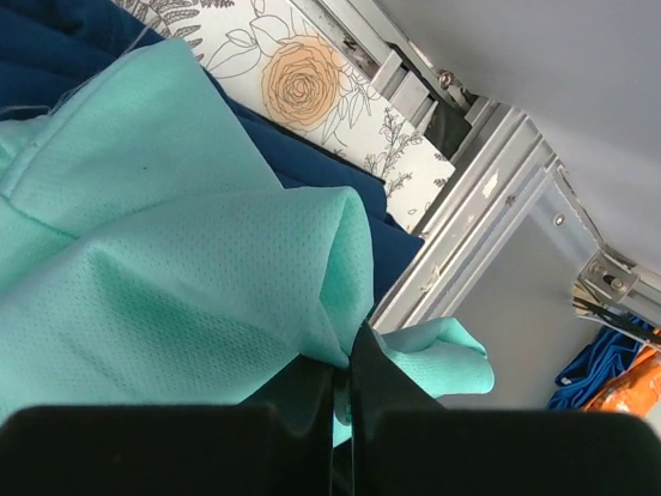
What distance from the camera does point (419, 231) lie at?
311 millimetres

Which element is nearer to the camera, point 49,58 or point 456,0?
point 49,58

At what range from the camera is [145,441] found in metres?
0.033

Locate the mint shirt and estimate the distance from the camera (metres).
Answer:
(145, 284), 0.116 metres

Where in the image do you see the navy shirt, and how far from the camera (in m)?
(37, 44), 0.141 m

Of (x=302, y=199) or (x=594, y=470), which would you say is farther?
(x=302, y=199)

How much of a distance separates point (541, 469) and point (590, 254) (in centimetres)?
49.7

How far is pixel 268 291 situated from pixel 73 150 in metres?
0.069

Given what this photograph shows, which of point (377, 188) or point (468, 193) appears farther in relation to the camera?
point (468, 193)

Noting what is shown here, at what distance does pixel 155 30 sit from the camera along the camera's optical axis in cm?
17.7

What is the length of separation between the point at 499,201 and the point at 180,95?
0.853 ft

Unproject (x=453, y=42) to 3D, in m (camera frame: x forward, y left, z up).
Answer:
(0.268, -0.070, 0.117)

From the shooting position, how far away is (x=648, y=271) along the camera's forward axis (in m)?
0.461

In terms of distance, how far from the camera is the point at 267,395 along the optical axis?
84 millimetres

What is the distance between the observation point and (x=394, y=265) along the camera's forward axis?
239 millimetres

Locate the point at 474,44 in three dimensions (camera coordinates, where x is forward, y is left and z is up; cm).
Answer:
(25.7, -7.9, 11.1)

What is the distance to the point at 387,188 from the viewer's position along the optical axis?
278 mm

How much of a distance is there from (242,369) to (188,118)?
0.077 m

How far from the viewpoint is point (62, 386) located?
0.407ft
